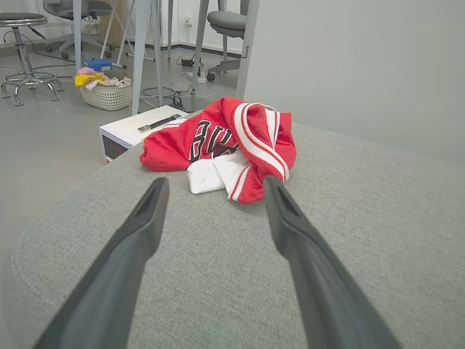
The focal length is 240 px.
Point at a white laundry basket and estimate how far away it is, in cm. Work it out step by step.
Pixel: (107, 97)
Edges: (105, 86), (109, 110)
Apparent size = sqrt((109 - 105)**2 + (110 - 86)**2) = 24 px
Real size ~ 12.9 cm
Distance from the camera = focal length * real size / apparent size = 240 * 12.9 / 24 = 129.0 cm
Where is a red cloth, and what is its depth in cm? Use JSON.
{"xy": [235, 124], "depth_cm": 32.3}
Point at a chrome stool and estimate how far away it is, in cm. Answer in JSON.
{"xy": [31, 77], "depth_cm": 142.4}
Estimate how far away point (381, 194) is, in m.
0.305
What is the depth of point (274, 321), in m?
0.190
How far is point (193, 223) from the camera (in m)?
0.261
